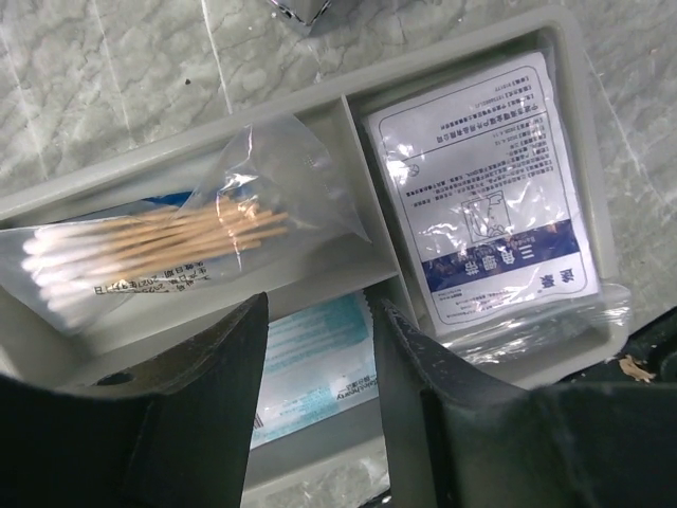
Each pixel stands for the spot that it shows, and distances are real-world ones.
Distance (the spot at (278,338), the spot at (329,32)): 5.1 in.
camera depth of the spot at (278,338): 7.3 in.
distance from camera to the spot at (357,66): 6.7 in.
